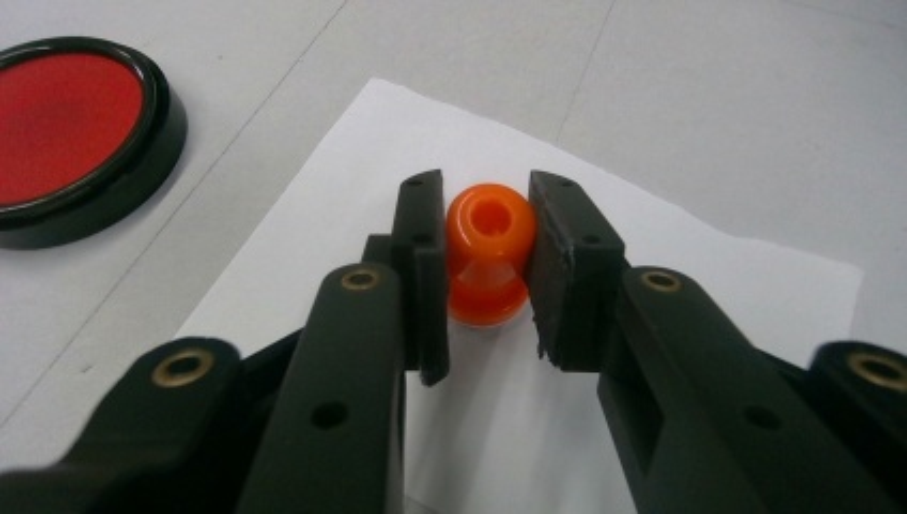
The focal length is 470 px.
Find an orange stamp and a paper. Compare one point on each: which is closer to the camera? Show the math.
Orange stamp: pixel (488, 253), depth ≈ 9.5 cm
Paper: pixel (773, 292), depth ≈ 11.9 cm
Depths: 9.5 < 11.9
Closer to the camera: orange stamp
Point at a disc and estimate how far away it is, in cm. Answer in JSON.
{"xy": [73, 129], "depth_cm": 12.8}
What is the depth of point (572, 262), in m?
0.079
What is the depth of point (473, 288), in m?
0.101
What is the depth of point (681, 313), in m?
0.067
